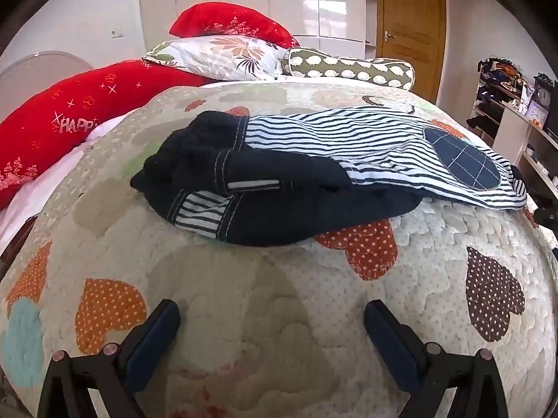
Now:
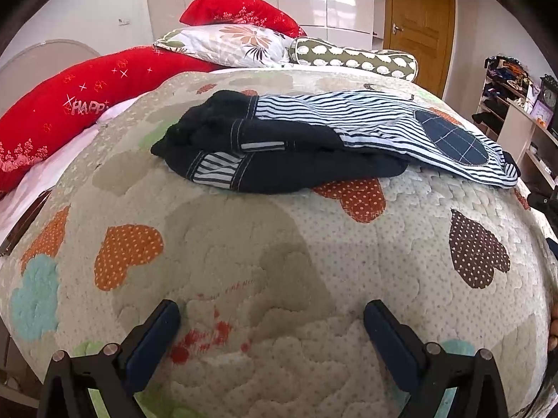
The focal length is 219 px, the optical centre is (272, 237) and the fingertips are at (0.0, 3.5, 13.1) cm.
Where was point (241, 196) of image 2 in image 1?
[230, 249]
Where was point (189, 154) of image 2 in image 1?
[169, 193]
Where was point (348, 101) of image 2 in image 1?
[350, 121]
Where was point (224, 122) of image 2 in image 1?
[207, 154]
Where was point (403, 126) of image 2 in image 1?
[415, 150]
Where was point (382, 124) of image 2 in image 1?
[392, 150]
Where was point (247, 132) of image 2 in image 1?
[234, 168]
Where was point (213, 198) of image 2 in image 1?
[198, 251]
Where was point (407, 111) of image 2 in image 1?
[416, 130]
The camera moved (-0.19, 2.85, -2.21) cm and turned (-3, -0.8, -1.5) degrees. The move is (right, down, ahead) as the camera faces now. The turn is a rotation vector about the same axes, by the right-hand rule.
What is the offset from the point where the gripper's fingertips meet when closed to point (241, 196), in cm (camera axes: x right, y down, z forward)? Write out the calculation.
In image 1: (230, 249)
Lens distortion: small
With the camera's turn undone = (230, 249) rotated by (3, 0.8, 1.5) degrees = (233, 236)
Disparity in y = 236 - 196 = 40 px
Pixels from centre = 236 - 237 = -1 px
Depth = (focal length * move down - pixels from centre * move ahead) / disparity = (219 * 2.85 - (-1) * (-2.21)) / 40 = (624.15 - 2.21) / 40 = 621.94 / 40 = 15.5 cm
Right of the camera = (x - centre x) * depth / focal length = (241 - 272) * 15.5 / 219 = -2.2 cm
Down from the camera = (y - centre y) * depth / focal length = (196 - 237) * 15.5 / 219 = -2.9 cm
Offset = (right, down, depth) - fingertips = (-2.2, -2.9, 15.5) - (0.0, 3.5, 13.1) = (-2.2, -6.4, 2.4) cm
Between the fingers? no
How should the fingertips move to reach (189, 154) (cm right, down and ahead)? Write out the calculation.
In image 1: (169, 193)
Lens distortion: too large to triangulate
Depth by eye ~ 16.8 cm
Right of the camera ~ -7.1 cm
Down from the camera ~ -7.1 cm
Offset = (right, down, depth) - fingertips = (-7.1, -7.1, 16.8) - (0.0, 3.5, 13.1) = (-7.1, -10.6, 3.7) cm
Between the fingers? no
